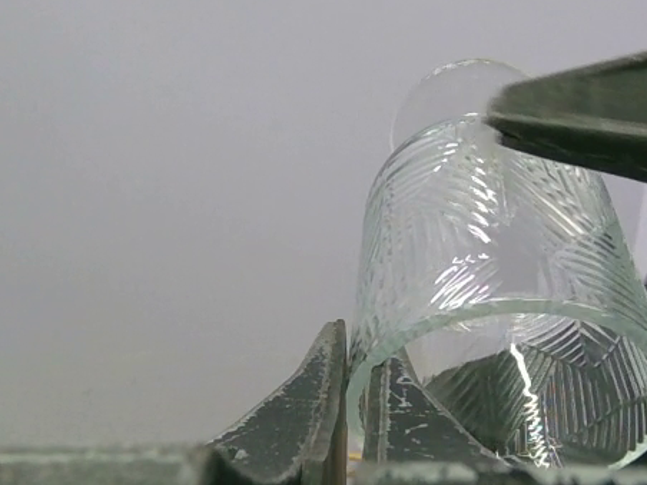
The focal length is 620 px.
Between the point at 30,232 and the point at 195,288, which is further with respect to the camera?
the point at 195,288

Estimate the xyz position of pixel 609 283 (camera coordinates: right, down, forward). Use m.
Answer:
(0.054, 0.008, 0.111)

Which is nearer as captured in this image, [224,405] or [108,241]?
[108,241]

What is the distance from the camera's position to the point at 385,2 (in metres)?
0.604

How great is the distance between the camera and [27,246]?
531 mm

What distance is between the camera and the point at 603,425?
0.438 feet

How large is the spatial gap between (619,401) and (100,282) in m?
0.497

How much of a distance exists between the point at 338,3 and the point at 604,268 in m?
0.527

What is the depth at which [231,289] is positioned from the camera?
606mm

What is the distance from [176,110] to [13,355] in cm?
24.6

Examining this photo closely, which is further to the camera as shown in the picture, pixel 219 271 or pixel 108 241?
pixel 219 271

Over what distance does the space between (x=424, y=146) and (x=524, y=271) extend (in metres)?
0.052

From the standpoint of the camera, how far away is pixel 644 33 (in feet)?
2.458

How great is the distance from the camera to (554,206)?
12.4 centimetres

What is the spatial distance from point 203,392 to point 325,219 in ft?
0.683

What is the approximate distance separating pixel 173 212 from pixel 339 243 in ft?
0.555

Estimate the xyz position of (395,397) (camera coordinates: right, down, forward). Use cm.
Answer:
(1.2, 2.5, 9.7)

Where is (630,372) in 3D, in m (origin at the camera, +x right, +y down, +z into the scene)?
(0.068, 0.029, 0.129)

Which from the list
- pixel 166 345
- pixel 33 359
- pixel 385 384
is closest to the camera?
pixel 385 384

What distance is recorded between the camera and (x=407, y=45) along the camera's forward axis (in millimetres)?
624

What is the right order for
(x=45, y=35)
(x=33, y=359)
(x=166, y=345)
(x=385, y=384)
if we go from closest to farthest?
(x=385, y=384), (x=45, y=35), (x=33, y=359), (x=166, y=345)

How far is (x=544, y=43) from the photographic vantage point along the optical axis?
2.267 feet

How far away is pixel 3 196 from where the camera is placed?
1.698ft
